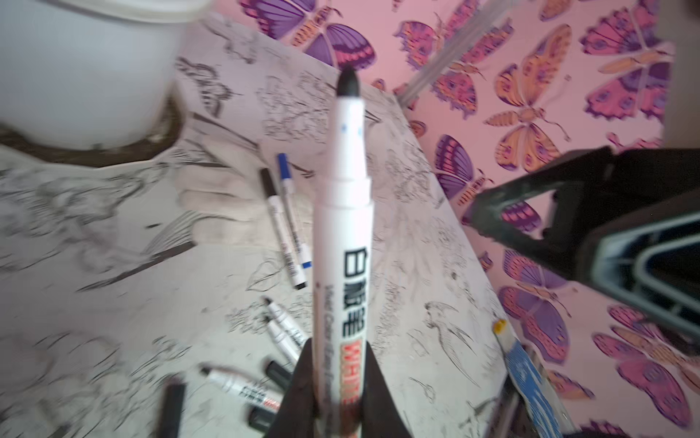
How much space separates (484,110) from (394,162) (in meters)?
0.30

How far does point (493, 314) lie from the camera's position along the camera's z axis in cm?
56.4

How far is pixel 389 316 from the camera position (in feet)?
1.15

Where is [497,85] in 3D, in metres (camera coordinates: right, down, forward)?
(0.403, -0.304, 0.618)

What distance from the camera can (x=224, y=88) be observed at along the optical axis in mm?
333

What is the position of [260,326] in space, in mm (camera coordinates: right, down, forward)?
(-75, 100, 236)

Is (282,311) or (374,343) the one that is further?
(374,343)

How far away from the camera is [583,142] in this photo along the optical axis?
52.5cm

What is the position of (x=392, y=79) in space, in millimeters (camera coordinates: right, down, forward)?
(155, -365, 706)

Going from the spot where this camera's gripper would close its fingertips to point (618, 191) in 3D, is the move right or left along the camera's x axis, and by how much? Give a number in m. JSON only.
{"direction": "right", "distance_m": 0.138}

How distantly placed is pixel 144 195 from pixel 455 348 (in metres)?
0.48

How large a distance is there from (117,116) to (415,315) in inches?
16.35

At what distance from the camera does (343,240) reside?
5.1 centimetres

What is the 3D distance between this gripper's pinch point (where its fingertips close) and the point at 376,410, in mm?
37

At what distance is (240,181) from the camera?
0.916 ft

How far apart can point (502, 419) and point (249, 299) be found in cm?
47.6

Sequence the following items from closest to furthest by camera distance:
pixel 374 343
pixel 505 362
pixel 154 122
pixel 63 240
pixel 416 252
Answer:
1. pixel 63 240
2. pixel 154 122
3. pixel 374 343
4. pixel 416 252
5. pixel 505 362

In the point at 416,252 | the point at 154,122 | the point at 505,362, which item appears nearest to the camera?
the point at 154,122

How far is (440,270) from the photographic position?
497mm

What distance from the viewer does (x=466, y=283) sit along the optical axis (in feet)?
1.78

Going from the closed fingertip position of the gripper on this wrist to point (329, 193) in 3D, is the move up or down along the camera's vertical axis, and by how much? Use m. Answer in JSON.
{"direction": "up", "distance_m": 0.054}

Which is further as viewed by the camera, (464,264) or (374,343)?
(464,264)

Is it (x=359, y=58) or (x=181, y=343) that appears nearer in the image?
(x=181, y=343)

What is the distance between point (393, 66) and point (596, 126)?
46.5cm

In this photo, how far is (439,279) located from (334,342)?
477 millimetres

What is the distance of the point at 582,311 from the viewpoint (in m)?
0.55

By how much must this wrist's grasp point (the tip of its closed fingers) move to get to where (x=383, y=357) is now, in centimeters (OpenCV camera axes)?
(5.7, 12.0, 21.9)
